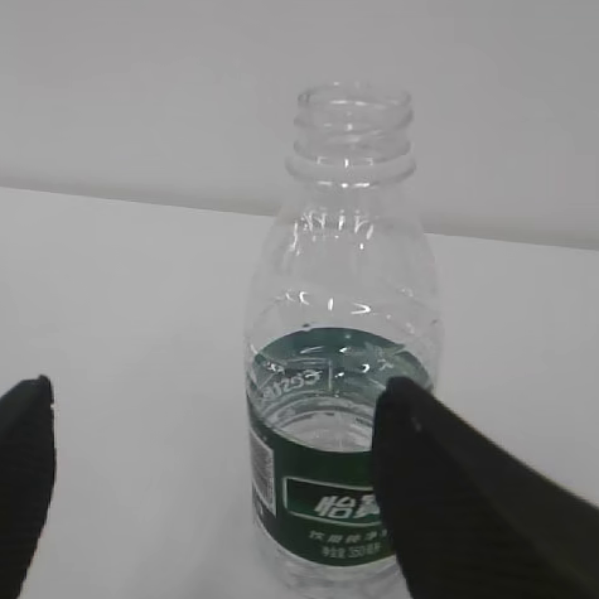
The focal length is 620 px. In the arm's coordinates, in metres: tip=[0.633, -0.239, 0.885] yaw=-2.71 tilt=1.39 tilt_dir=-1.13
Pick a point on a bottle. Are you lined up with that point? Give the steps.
Bottle: at (346, 372)
Where the gripper would land if it went straight down: below the picture
Error right in the picture: about 0.040 m
Error up in the picture: about 0.046 m
Picture right, in the arm's axes = (cos(yaw), sin(yaw)) = (cos(-2.71), sin(-2.71)) = (-0.908, -0.418)
Picture up, in the arm's axes = (-sin(yaw), cos(yaw)) = (0.418, -0.908)
Move = error right * picture right + error up * picture up = 0.040 * (-0.908, -0.418) + 0.046 * (0.418, -0.908) = (-0.017, -0.058) m
New position = tip + move = (0.633, -0.239) + (-0.017, -0.058) = (0.616, -0.297) m
Length of the move = sqrt((-0.017)^2 + (-0.058)^2) = 0.060 m
Lined up (within 0.02 m)? 0.060 >= 0.02, so no
